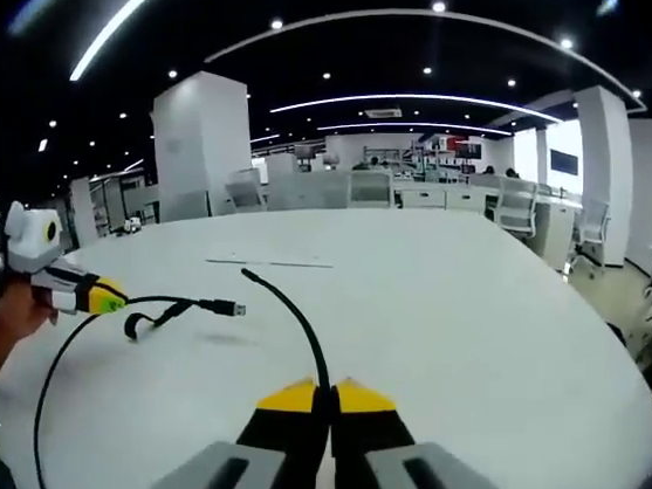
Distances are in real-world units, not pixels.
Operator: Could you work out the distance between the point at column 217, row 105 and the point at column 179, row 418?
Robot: approximately 3436 mm
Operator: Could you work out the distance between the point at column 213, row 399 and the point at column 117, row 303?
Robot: approximately 160 mm
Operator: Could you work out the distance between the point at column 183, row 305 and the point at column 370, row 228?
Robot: approximately 516 mm
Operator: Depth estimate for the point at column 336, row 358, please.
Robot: approximately 211 mm
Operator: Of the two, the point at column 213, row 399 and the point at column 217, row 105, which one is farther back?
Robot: the point at column 217, row 105
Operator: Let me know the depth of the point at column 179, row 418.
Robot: approximately 137 mm
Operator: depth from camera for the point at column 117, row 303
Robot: approximately 198 mm
